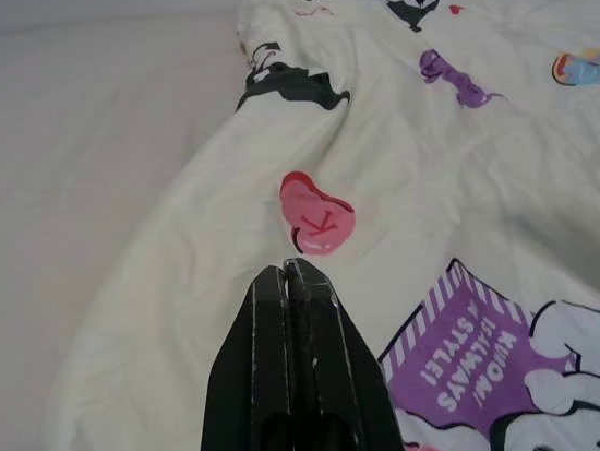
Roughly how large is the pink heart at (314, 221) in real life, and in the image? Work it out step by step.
Real size ≈ 5.6 cm
Edges: (279, 197), (345, 242)
Size in pixels = √((345 − 279)² + (242 − 197)²) = 80 px
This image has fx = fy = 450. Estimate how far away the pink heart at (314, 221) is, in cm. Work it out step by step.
Depth = focal length × real size ÷ size in pixels = 450 × 5.6 ÷ 80 = 31.5 cm
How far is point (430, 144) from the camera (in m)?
0.40
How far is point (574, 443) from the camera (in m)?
0.23
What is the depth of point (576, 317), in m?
0.27
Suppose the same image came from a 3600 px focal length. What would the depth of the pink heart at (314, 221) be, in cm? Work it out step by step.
Depth = focal length × real size ÷ size in pixels = 3600 × 5.6 ÷ 80 = 252.0 cm
